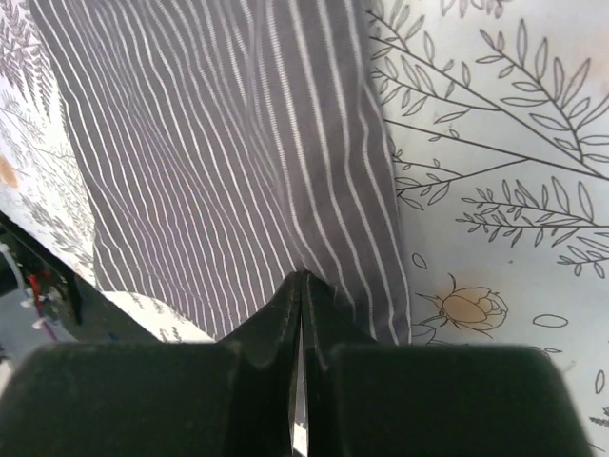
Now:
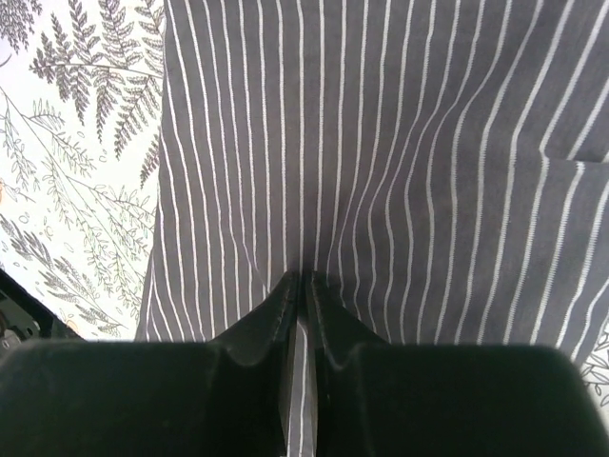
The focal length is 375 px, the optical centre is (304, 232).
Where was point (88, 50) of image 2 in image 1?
[7, 40]
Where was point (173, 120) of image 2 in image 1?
[63, 75]
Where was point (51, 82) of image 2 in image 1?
[3, 75]
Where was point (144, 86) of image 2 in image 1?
[39, 55]
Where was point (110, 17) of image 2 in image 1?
[6, 7]
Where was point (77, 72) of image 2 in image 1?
[9, 61]
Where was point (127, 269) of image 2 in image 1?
[86, 212]
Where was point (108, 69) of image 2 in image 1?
[20, 49]
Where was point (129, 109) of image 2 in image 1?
[40, 78]
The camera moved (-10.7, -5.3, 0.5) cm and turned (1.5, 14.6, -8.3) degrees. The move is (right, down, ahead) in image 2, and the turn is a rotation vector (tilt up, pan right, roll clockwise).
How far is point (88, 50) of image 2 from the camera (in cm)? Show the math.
Match in image 1: (7, 40)
Lens distortion: small
Without the rotation = (7, 40) rotated by (-1.5, -14.6, 8.3) degrees = (-141, -59)
Disparity in x = -141 - 88 = -229 px
Pixels from centre = -141 - 304 = -445 px
Depth = (focal length * move right - pixels from centre * move ahead) / disparity = (375 * (-10.7) - (-445) * 0.5) / (-229) = (-4012.5 - (-222.5)) / (-229) = -3790 / (-229) = 16.6 cm
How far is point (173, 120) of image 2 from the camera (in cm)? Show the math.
Match in image 1: (63, 75)
Lens distortion: small
Without the rotation = (63, 75) rotated by (-1.5, -14.6, 8.3) degrees = (-64, 5)
Disparity in x = -64 - 173 = -237 px
Pixels from centre = -64 - 304 = -368 px
Depth = (focal length * move right - pixels from centre * move ahead) / disparity = (375 * (-10.7) - (-368) * 0.5) / (-237) = (-4012.5 - (-184)) / (-237) = -3828.5 / (-237) = 16.2 cm
